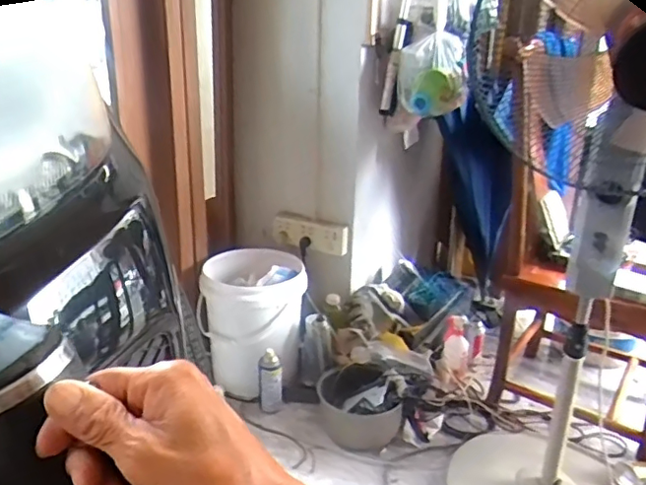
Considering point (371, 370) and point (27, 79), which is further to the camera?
point (371, 370)

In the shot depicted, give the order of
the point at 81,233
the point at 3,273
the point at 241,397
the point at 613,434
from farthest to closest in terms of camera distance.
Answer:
1. the point at 241,397
2. the point at 613,434
3. the point at 81,233
4. the point at 3,273

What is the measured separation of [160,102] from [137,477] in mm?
1275

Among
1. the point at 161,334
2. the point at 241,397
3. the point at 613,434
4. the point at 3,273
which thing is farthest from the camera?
the point at 241,397

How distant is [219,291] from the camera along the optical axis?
150.4 centimetres

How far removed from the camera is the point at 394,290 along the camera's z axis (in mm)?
1792

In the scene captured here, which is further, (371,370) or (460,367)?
(460,367)

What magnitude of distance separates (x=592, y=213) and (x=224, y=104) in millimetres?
1047

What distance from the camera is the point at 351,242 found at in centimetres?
168.9

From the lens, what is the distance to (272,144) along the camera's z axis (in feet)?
5.67

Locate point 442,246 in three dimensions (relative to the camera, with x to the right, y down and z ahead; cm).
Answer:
(44.9, 1.6, 215.7)

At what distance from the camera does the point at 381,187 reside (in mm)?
1743

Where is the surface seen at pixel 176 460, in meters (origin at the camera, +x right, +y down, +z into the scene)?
(-0.072, 0.108, 0.282)

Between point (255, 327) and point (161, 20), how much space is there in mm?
785

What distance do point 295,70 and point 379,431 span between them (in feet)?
3.20

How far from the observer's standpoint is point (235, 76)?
168.8 cm

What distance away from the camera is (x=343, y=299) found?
1675 mm

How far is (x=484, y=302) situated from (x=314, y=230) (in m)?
0.70

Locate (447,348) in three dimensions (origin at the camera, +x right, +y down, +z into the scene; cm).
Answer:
(36.7, 31.2, 169.1)

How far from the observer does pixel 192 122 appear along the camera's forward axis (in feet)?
4.90

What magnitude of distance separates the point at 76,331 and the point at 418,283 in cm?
128.9

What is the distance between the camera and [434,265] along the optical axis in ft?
7.30

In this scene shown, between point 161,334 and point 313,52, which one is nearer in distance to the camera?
point 161,334
